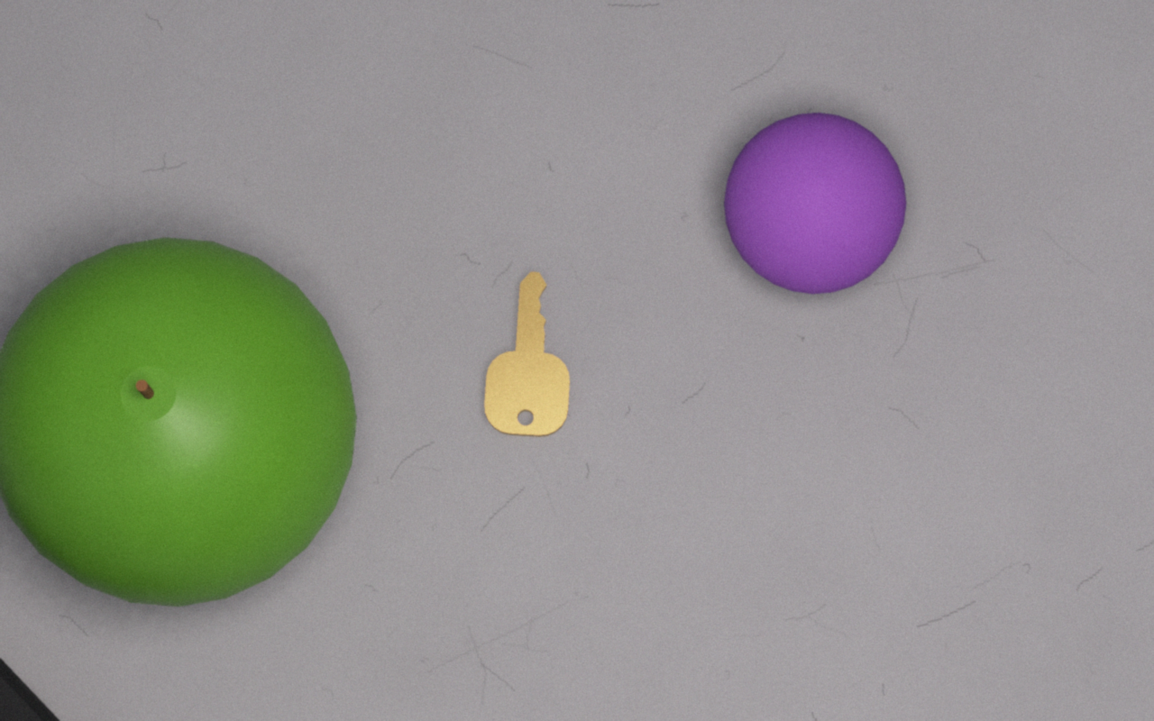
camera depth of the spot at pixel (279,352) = 26.4 inches
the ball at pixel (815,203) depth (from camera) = 27.6 inches
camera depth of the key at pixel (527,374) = 28.9 inches
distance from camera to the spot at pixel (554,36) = 29.6 inches
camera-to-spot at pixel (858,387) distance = 29.0 inches
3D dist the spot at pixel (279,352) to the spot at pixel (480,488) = 3.2 inches
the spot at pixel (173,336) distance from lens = 26.1 inches
